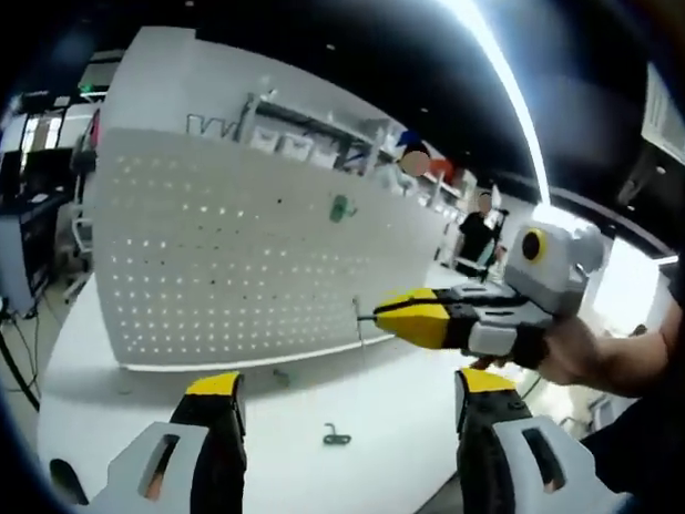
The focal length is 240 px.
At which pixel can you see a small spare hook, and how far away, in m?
(336, 438), 0.277 m

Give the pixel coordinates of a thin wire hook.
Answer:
(359, 318)

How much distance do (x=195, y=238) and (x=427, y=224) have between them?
48.2 cm

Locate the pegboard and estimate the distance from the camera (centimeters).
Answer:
(233, 259), 30.9 centimeters

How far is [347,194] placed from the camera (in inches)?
14.80

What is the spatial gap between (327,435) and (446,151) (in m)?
4.641

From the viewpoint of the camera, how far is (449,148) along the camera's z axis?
3686 mm

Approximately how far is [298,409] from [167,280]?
28.8 centimetres

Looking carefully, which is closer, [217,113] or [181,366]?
[181,366]

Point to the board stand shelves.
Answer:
(310, 137)

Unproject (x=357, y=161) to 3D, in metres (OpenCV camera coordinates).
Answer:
(0.205, -1.350, 3.126)

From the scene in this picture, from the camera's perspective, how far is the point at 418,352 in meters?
0.594

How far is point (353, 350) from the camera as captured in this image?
53.9 centimetres

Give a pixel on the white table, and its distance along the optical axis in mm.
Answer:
(410, 414), 367 mm

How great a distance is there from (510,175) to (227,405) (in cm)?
518.7

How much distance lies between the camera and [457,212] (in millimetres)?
4241

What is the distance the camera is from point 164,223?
0.233 meters

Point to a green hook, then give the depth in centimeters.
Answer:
(340, 208), 38.0 centimeters

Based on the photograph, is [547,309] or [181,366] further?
[181,366]

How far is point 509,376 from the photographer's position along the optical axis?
1.774 feet

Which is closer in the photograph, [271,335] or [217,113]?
[271,335]

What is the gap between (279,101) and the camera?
1.836 m

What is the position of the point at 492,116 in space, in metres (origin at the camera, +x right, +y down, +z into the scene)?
(2.008, -1.924, 2.287)
